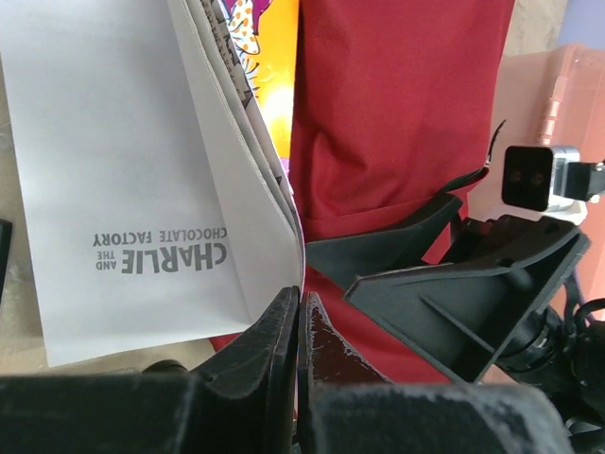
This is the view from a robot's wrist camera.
what is distance of the spot at (x=431, y=117) to the camera
A: 28.4 cm B: 53.0 cm
Answer: A
Need depth of the spot at (x=146, y=109) from the camera.
A: 22.5 cm B: 15.4 cm
Answer: A
Depth to the spot at (x=100, y=234), please.
A: 37.9 cm B: 62.7 cm C: 103.7 cm D: 22.9 cm
Answer: D
